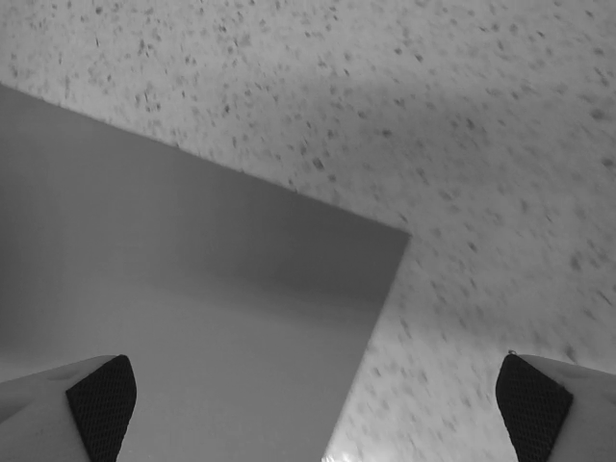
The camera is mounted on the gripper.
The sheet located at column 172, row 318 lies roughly 8.3 centimeters from the fingertips.
